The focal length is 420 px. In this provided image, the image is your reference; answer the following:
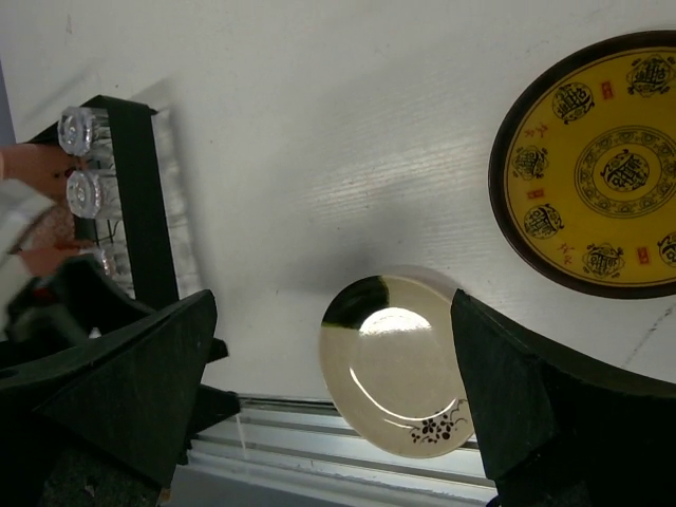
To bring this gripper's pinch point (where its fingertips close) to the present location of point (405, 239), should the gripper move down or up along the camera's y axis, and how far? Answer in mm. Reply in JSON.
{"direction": "up", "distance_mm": 28}

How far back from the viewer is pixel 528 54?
0.273 m

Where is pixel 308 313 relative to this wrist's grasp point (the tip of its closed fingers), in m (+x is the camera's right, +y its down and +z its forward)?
(-0.031, 0.041, 0.252)

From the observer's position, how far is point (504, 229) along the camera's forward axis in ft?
0.925

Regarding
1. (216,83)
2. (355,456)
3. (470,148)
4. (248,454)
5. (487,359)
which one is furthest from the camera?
(248,454)

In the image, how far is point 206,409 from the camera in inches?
9.69

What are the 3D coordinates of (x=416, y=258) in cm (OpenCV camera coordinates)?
(5.6, 0.6, 33.3)

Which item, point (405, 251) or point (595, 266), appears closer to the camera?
point (595, 266)

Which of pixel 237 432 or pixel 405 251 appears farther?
pixel 237 432

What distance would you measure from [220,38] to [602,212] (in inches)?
15.32

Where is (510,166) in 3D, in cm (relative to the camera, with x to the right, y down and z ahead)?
(11.1, -5.7, 27.8)

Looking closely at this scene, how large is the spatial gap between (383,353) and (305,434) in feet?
0.447

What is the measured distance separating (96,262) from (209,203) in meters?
0.191

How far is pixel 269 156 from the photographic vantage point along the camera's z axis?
40.7 cm

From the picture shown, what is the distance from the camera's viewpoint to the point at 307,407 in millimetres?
414

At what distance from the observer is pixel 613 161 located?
0.252 meters

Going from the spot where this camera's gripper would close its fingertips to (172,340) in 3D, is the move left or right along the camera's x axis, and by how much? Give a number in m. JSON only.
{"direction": "left", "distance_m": 0.043}

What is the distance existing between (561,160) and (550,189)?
0.77 inches

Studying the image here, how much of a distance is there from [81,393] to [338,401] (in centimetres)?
32.2

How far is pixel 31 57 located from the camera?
658mm

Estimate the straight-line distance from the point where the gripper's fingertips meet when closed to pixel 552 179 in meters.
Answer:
0.196

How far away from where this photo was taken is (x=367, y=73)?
1.114ft

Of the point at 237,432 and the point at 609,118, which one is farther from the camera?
the point at 237,432

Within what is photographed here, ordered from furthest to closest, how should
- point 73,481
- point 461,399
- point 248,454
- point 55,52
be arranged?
point 55,52 → point 248,454 → point 461,399 → point 73,481

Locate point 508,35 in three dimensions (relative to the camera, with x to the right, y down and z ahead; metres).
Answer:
(0.110, -0.146, 0.279)

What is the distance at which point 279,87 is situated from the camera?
0.390 m

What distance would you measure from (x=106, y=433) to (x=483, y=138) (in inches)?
11.14
